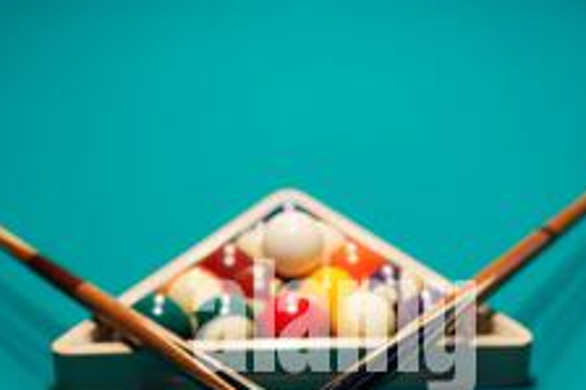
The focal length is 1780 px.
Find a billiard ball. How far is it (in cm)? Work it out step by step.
Position in the image: (294, 242)
Edges: (286, 210), (299, 276)
Apparent size = √((299 - 286)² + (276 - 210)²) = 67 px
Physical size ≈ 6.3 cm
Depth = focal length · physical size / apparent size = 1780 · 6.3 / 67 = 167.4 cm
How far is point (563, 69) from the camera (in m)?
2.23
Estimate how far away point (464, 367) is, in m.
1.57
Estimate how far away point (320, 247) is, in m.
1.69
